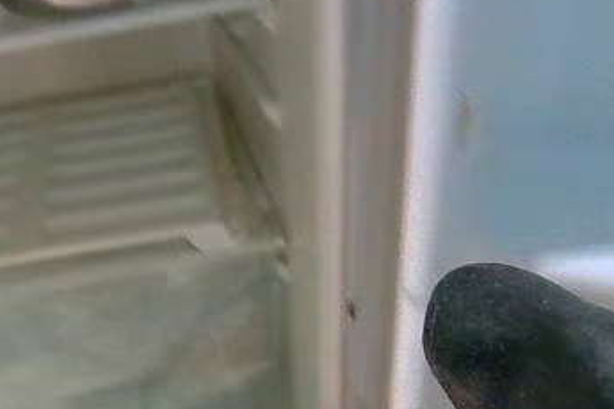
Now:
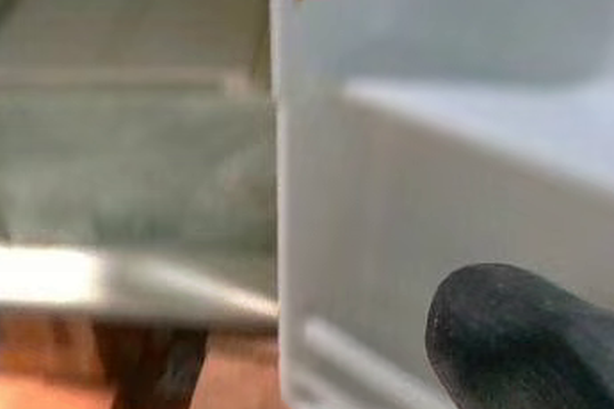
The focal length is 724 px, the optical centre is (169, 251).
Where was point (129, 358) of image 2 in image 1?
out of view
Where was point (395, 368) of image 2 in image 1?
out of view
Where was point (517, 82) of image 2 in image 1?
out of view
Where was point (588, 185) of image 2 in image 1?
out of view
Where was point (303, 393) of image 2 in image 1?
out of view
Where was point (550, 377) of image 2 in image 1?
on the gripper
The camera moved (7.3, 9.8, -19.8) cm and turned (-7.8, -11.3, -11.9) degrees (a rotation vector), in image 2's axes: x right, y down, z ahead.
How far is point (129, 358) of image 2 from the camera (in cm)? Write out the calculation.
Match in image 1: out of view, so can't triangulate
Estimated depth ≈ 100.6 cm
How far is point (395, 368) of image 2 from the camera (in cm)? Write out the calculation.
Match in image 1: out of view, so can't triangulate
Estimated depth ≈ 54.1 cm
